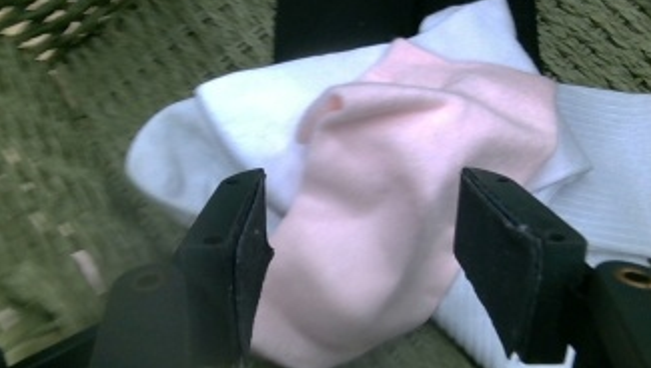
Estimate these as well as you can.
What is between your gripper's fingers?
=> A pink piece of fabric
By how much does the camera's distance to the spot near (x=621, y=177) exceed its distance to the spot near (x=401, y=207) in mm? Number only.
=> 33
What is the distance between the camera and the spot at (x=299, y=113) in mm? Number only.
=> 167
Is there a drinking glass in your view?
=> No, there is no drinking glass in view.
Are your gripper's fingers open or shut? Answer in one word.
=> Open
